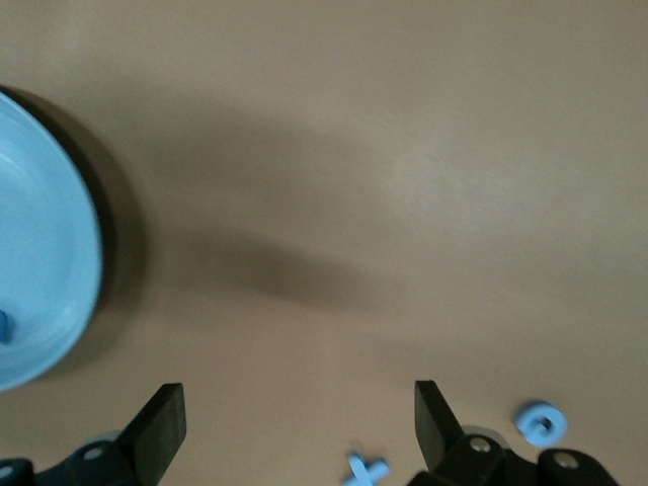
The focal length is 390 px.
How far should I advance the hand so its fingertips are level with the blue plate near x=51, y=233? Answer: roughly 3.5 inches
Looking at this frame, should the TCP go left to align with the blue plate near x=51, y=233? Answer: yes
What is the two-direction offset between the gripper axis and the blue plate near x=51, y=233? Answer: 6.4 inches left; 2.2 inches up
